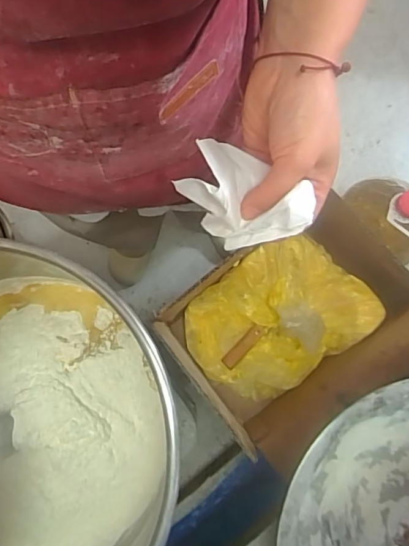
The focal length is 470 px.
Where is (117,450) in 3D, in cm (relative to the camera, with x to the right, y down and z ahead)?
(-12.9, 26.2, 70.6)

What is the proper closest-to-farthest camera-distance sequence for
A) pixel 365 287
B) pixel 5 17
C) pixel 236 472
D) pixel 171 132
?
pixel 5 17 → pixel 171 132 → pixel 365 287 → pixel 236 472

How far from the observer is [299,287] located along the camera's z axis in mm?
849

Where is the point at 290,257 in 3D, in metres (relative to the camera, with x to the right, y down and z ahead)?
(0.158, -0.030, 0.865)

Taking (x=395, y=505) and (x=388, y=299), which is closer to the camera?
(x=395, y=505)

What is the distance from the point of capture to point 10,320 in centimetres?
74.0

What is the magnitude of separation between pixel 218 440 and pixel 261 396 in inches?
9.41

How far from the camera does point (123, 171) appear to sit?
47.9cm

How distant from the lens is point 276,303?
85.9cm

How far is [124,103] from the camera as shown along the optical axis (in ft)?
1.125

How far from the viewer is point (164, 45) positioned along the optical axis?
0.329 m

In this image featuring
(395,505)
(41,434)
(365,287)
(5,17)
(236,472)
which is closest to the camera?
(5,17)

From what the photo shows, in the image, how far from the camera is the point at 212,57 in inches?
14.82

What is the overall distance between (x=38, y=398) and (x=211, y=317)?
35.7cm

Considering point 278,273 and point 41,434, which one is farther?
point 278,273

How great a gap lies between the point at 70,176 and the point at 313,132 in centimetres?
28.6

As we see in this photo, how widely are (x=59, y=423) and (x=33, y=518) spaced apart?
144mm

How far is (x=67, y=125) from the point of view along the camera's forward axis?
0.361m

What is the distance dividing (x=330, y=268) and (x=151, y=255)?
48.1cm

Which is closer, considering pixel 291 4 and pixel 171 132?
pixel 291 4

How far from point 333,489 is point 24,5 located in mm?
592

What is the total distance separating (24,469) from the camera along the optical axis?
69.2 centimetres

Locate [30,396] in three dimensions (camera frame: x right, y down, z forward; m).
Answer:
(-0.252, 0.177, 0.679)
